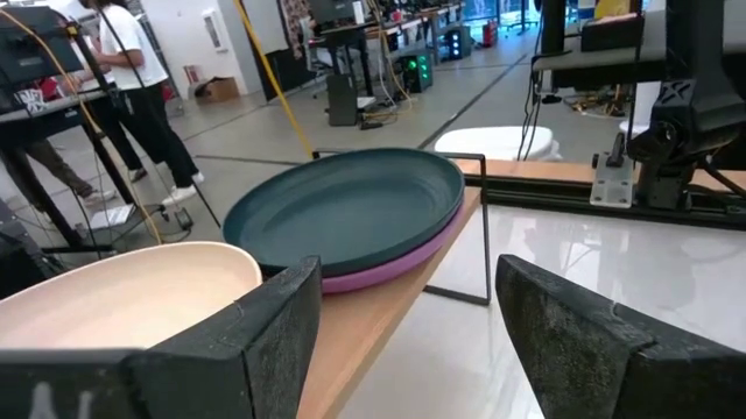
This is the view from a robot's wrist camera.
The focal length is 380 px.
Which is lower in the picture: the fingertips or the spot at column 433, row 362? The spot at column 433, row 362
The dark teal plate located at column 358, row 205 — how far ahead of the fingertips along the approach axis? 22.9 centimeters
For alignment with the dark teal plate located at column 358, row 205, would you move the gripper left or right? Left
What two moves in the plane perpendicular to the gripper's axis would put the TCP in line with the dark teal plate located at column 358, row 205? 2.7 centimeters left; 5.5 centimeters down
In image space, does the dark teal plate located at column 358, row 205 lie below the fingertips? No
